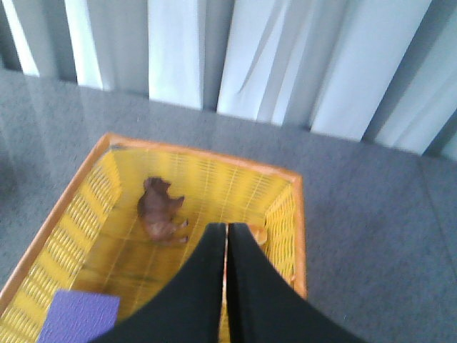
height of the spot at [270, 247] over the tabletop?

Its height is 2.3 centimeters.

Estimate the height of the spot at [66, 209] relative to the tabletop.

It's 6.8 centimeters up.

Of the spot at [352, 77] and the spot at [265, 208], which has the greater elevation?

It's the spot at [352, 77].

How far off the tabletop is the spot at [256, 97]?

Its height is 5.6 centimeters.

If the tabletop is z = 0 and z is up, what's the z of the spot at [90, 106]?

Its height is 0.0 centimeters.

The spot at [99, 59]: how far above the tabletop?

Its height is 6.5 centimeters.

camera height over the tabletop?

The camera is at 41.9 centimeters.

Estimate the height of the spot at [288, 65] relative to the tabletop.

Its height is 12.4 centimeters.

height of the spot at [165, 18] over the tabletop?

Its height is 16.4 centimeters.

